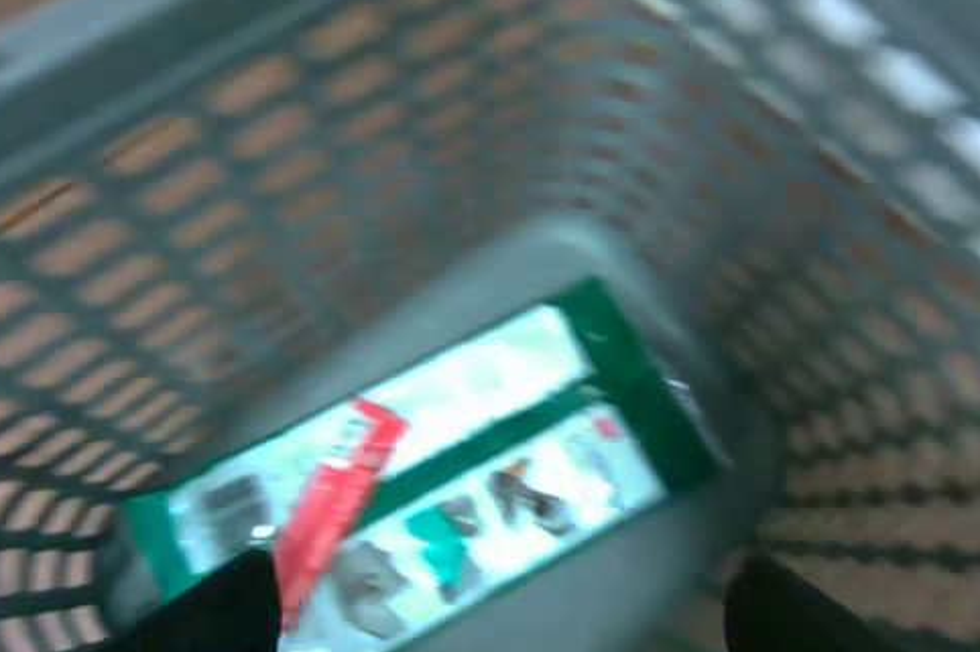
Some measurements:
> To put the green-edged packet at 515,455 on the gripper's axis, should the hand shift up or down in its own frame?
It's down.
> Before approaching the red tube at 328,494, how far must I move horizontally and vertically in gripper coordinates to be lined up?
You'd move 9.2 centimeters left and 15.4 centimeters down.
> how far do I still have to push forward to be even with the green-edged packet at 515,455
That'd be 23.7 centimeters.
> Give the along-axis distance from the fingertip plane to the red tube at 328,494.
21.7 centimeters more.
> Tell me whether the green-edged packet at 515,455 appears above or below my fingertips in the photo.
In the photo, the green-edged packet at 515,455 is above the fingertips.
